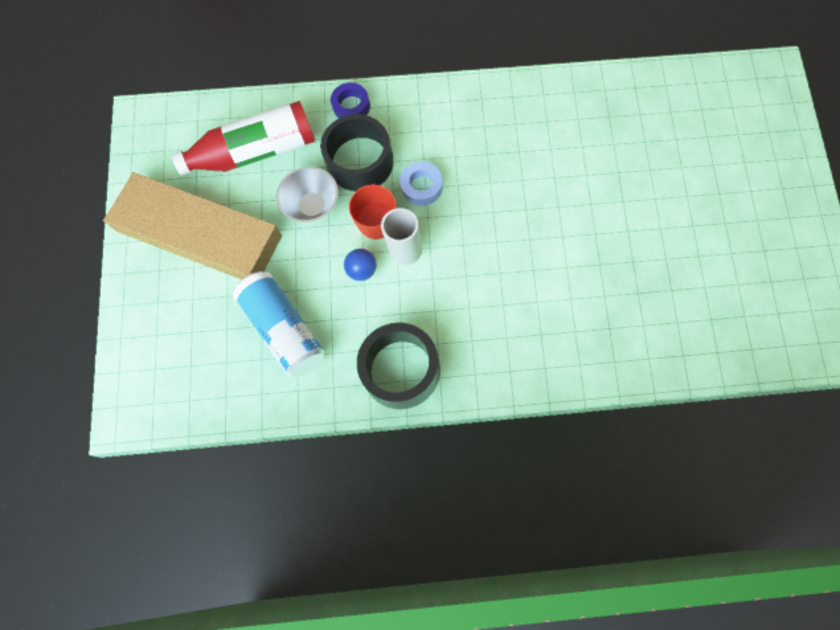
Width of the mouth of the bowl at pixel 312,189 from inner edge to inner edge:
7 cm
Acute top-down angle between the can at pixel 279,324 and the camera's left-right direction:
55°
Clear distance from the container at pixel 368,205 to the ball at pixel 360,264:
2 cm
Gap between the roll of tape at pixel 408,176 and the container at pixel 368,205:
2 cm
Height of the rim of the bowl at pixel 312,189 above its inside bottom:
3 cm
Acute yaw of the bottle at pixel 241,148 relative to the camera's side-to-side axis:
20°
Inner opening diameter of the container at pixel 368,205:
6 cm
